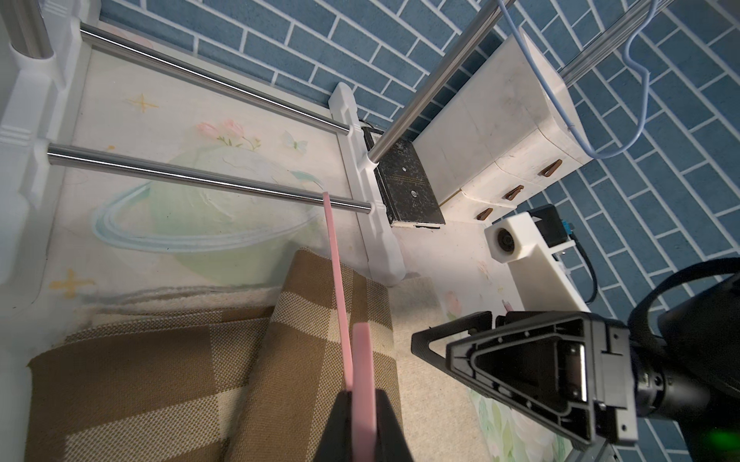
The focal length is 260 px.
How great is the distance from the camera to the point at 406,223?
1.615 feet

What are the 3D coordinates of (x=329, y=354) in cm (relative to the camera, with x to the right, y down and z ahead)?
(-3.3, 10.3, 26.6)

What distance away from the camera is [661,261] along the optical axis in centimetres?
53.6

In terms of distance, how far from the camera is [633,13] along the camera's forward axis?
0.54 meters

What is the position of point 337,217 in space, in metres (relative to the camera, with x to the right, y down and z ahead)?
(-0.039, -0.044, 0.411)

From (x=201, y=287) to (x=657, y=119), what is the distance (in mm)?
872

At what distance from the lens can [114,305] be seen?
0.727 feet

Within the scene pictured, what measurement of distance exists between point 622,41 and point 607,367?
0.79 metres

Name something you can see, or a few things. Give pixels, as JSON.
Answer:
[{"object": "pink hanger", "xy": [338, 280]}]

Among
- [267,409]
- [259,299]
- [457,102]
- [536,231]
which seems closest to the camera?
[536,231]

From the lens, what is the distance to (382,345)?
0.32 meters

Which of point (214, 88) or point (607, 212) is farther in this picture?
point (607, 212)

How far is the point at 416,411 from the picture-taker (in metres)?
0.34

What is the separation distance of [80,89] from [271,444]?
0.39 meters

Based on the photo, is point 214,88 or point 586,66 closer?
point 214,88

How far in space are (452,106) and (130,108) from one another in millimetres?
532

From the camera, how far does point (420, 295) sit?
442mm

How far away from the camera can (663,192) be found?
1.744 feet
